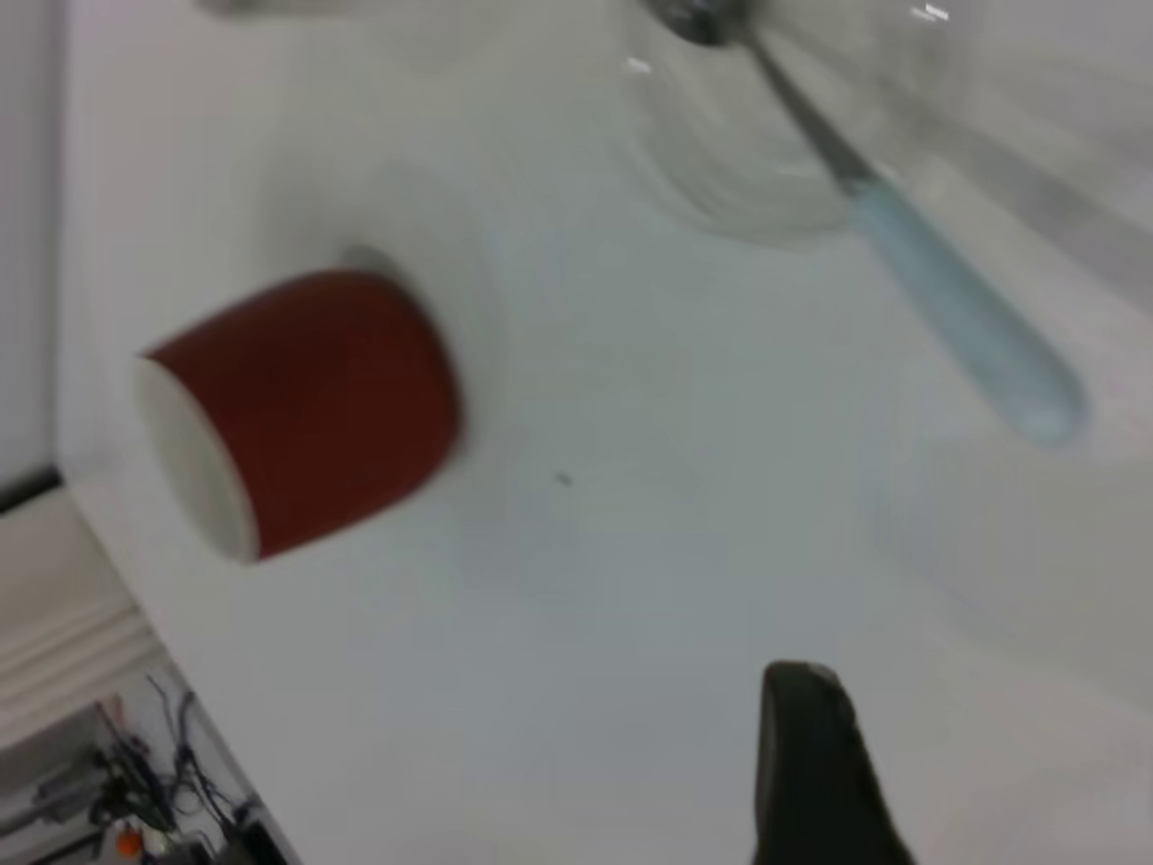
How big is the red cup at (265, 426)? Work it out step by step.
Real span ≈ 11.0 cm
Opposite edges: (167, 472), (441, 346)
Apparent span = √((441 − 167)² + (472 − 346)²) = 302 px
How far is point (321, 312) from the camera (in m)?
0.38
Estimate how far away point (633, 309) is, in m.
0.31
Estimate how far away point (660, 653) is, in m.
0.37
